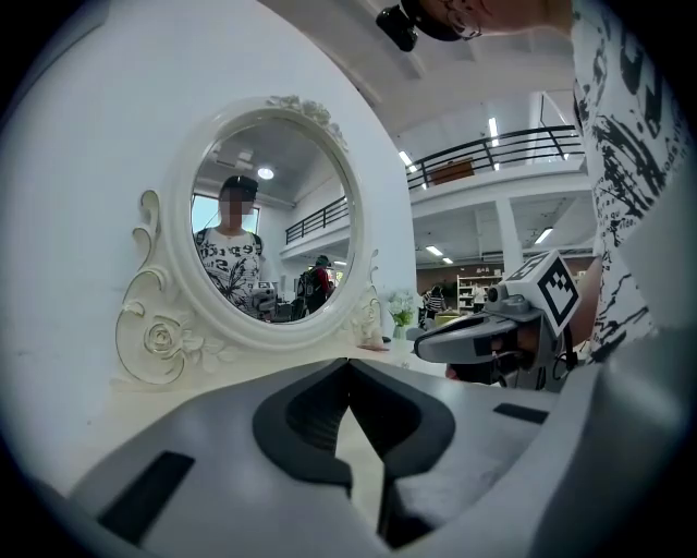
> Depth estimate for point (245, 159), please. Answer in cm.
31.1
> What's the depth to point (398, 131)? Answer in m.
3.458
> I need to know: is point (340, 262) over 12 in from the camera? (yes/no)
yes
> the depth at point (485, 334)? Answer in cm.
11.7
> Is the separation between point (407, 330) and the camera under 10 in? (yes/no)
no
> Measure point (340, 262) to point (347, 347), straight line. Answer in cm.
25.7
